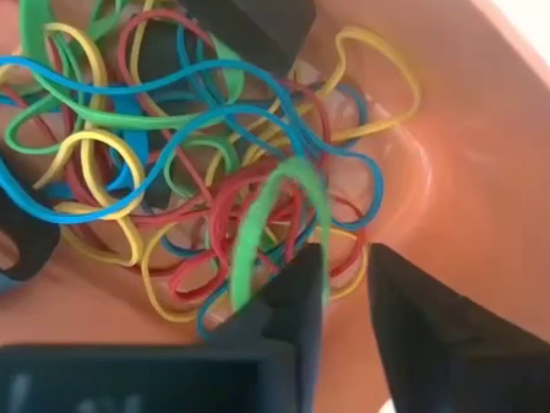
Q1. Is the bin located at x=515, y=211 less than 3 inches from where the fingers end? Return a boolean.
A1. True

